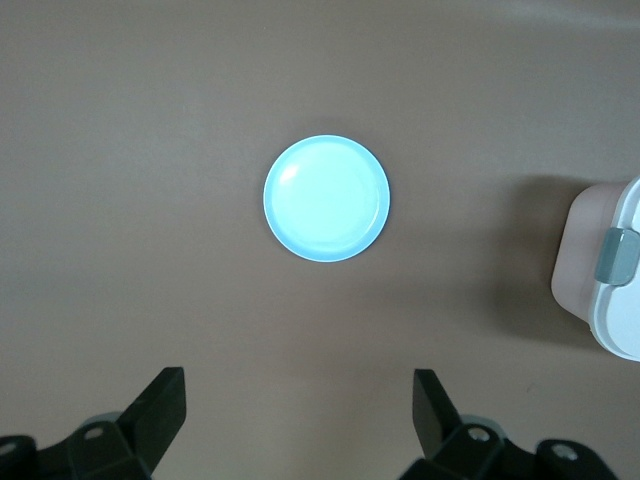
Prompt: Distance between the surface at <518, 127> and the surface at <501, 427> please
I need it in centimeters. A rough figure will do.
Response: About 48 cm

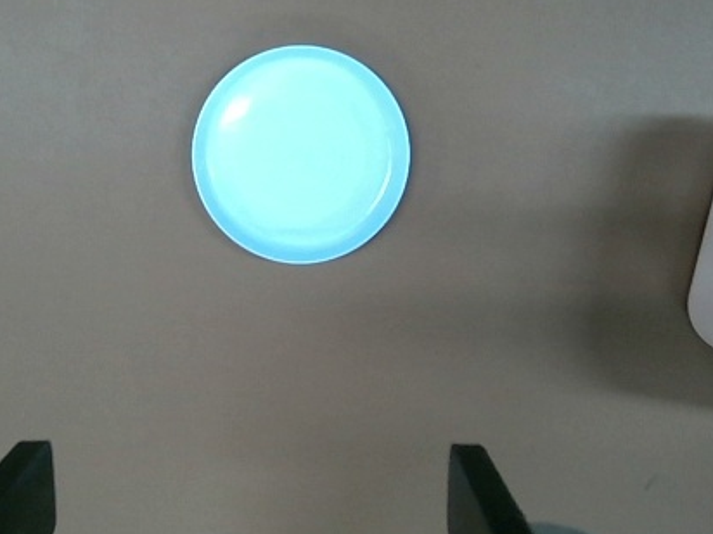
Prompt: Distance between the surface at <568, 479> and the surface at <63, 349> please
I need it in centimeters. A rough figure will do.
Response: About 49 cm

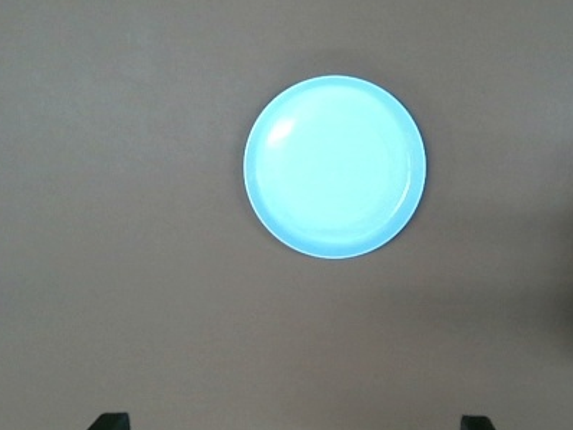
Prompt: Distance between the surface at <346, 7> and the surface at <438, 55> please
I need it in centimeters. A rough figure will do.
Response: About 11 cm

